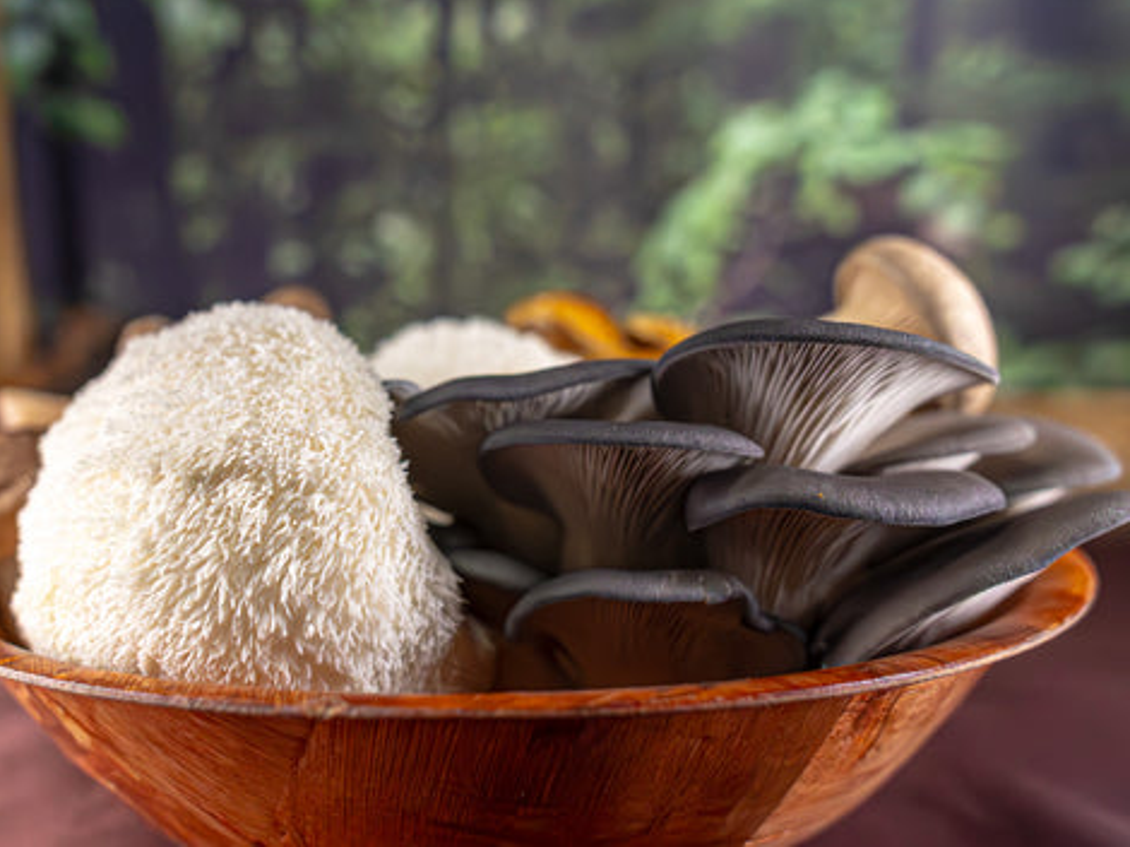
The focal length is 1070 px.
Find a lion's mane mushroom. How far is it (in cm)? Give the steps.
Pixel: (234, 516)
Edge pixels: (42, 448), (460, 607)
Apparent span = sqrt((460 - 42)**2 + (607 - 448)**2) = 447 px
Real span ~ 9.8 cm
Depth = focal length * real span / apparent span = 1070 * 9.8 / 447 = 23.5 cm
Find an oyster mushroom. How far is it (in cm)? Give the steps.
Pixel: (809, 383)
Edge pixels: (655, 388), (996, 378)
Apparent span = sqrt((996 - 655)**2 + (388 - 378)**2) = 341 px
Real span ~ 7.8 cm
Depth = focal length * real span / apparent span = 1070 * 7.8 / 341 = 24.5 cm
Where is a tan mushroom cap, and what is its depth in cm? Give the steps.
Pixel: (917, 301)
Edge pixels: (852, 251), (996, 364)
Apparent span = sqrt((996 - 852)**2 + (364 - 251)**2) = 183 px
Real span ~ 5.0 cm
Depth = focal length * real span / apparent span = 1070 * 5.0 / 183 = 29.2 cm
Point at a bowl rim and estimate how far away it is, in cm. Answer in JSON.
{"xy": [955, 655], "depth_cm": 21.6}
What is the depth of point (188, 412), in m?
0.242
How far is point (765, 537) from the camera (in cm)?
24.8
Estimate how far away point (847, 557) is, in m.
0.259
